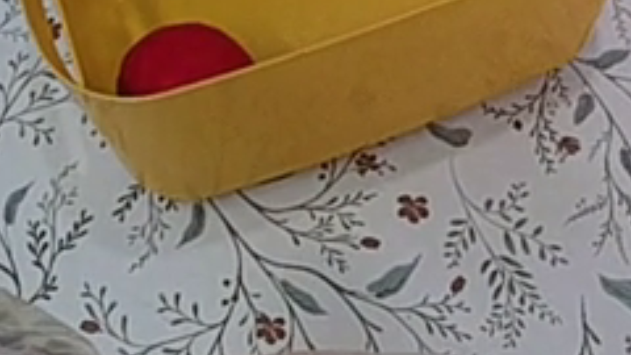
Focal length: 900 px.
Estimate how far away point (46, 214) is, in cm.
48.7
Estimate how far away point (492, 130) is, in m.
0.46
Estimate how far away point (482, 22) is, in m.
0.39
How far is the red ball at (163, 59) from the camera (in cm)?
44.2
